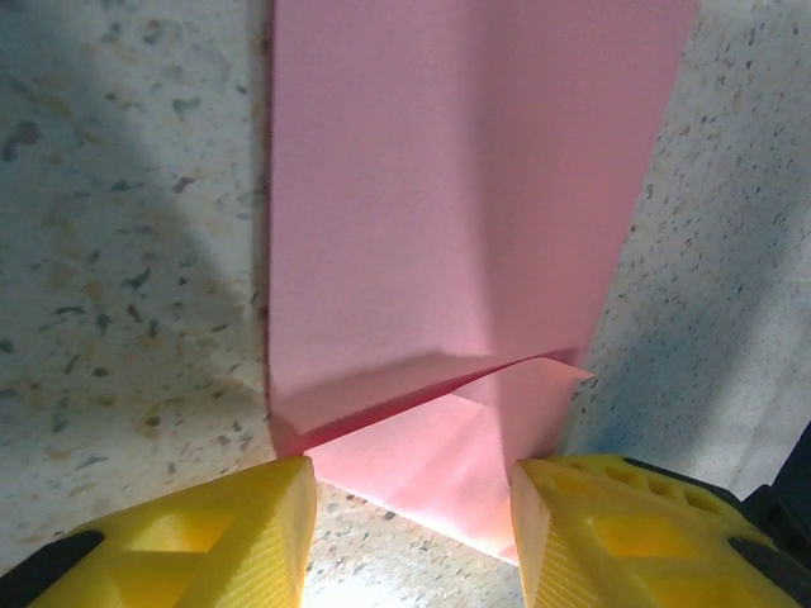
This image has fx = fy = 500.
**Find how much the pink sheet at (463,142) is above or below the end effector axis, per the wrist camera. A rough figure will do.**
58 mm up

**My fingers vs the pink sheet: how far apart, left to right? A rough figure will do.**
9 mm to the right

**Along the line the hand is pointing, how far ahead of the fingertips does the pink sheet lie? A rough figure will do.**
approximately 27 mm

